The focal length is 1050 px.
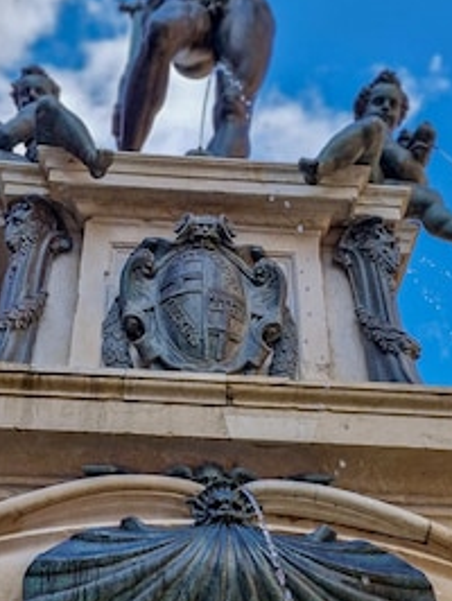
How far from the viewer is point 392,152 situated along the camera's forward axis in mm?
6269

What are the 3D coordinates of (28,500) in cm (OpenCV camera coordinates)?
(-66, 66, 344)

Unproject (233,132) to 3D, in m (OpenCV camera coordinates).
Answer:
(0.05, -1.13, 7.16)

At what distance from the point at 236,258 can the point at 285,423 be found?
46.9 inches

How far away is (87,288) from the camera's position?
5.15 m

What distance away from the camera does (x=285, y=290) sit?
16.8 feet

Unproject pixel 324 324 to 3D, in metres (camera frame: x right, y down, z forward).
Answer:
(0.48, 0.12, 5.13)

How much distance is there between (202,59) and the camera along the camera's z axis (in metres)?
8.05

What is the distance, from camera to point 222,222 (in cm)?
501

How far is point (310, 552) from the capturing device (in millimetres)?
3305

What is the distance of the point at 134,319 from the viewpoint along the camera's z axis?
4.66m

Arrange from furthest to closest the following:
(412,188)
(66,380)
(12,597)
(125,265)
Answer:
(412,188) > (125,265) > (66,380) > (12,597)

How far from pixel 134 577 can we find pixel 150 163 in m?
2.99

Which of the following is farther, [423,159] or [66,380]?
[423,159]

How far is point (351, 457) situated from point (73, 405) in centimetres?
108

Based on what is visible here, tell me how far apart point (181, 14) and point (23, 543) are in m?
5.36

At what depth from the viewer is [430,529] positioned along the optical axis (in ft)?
11.5

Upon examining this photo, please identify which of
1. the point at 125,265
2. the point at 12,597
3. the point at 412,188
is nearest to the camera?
the point at 12,597

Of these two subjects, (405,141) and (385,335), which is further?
(405,141)

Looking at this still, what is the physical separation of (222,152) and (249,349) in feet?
8.62

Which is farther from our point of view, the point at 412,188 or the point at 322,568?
the point at 412,188

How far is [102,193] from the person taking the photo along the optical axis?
554 centimetres

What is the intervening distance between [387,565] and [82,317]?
2.19 metres
